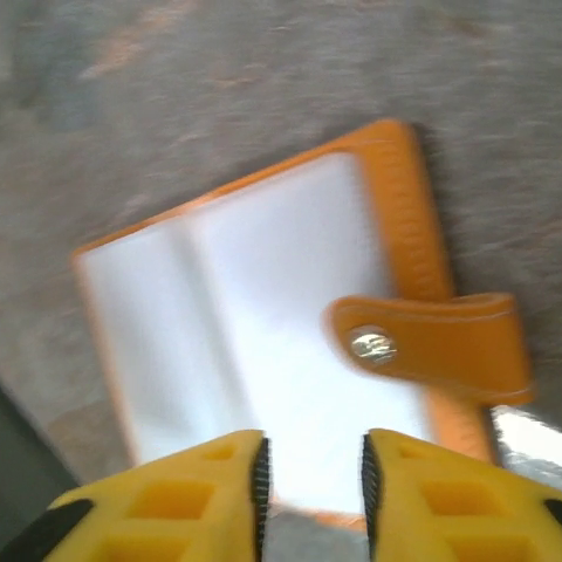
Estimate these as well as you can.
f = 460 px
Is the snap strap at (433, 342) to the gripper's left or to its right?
right

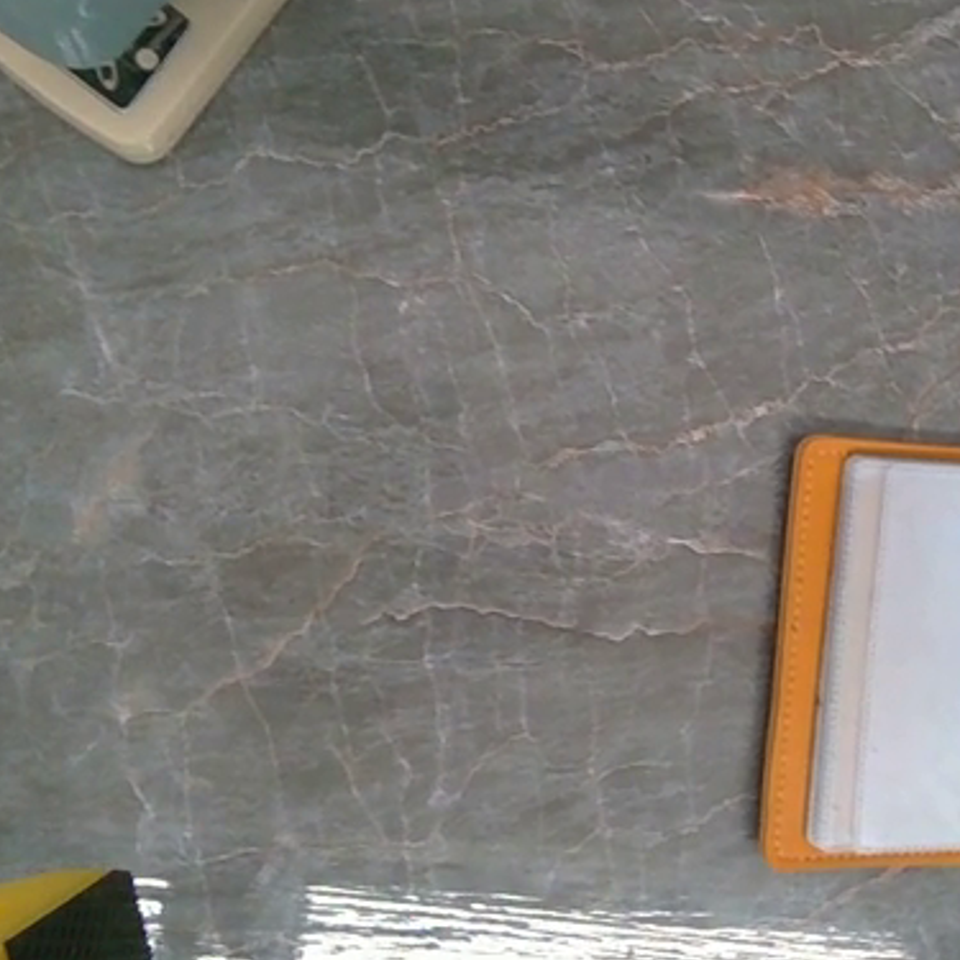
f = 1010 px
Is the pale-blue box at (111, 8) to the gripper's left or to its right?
left

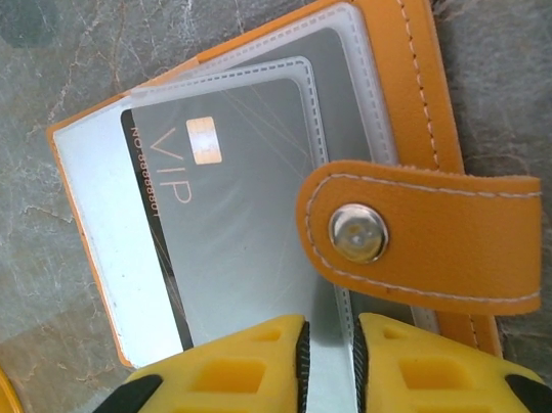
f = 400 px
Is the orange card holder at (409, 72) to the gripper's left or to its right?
right

